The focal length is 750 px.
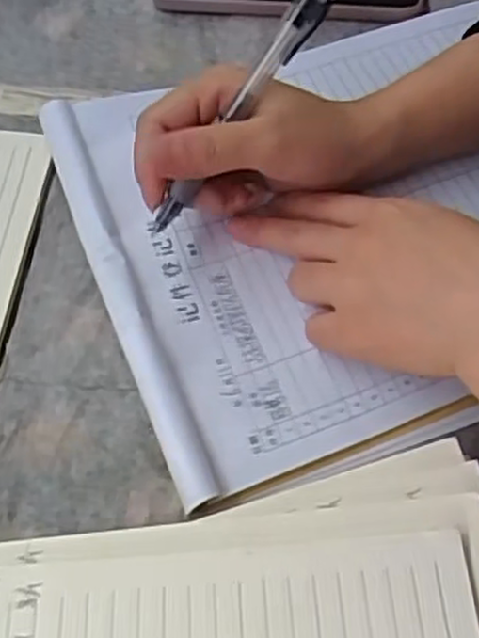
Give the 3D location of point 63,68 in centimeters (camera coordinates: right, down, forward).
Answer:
(-10.0, -14.3, 41.1)

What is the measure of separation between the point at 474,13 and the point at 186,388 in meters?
0.280

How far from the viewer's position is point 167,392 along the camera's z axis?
0.310 meters

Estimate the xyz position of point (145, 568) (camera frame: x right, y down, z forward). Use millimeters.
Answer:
(-30, 80, 260)

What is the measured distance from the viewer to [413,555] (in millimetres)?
260

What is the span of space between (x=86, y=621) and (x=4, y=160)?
22.7cm

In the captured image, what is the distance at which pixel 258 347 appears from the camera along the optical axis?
33.2 centimetres

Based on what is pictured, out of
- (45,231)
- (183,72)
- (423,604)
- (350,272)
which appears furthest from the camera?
(183,72)

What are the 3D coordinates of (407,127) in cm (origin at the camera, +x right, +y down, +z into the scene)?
(7.7, -8.7, 32.8)

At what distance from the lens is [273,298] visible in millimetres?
344

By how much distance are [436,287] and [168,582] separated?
132 millimetres

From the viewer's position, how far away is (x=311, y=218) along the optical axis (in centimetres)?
33.0

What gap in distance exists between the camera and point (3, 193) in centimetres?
37.2

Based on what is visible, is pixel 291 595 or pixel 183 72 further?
pixel 183 72

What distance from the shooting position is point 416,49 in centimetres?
41.2

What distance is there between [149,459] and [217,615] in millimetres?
79

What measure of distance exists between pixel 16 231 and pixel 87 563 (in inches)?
6.69

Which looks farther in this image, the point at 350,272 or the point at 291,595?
the point at 350,272

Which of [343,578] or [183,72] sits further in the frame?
[183,72]

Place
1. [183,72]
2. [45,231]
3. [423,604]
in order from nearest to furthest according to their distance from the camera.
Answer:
1. [423,604]
2. [45,231]
3. [183,72]

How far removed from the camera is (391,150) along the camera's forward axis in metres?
0.331

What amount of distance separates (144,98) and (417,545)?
0.256m

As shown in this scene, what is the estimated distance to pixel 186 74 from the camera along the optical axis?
15.93 inches
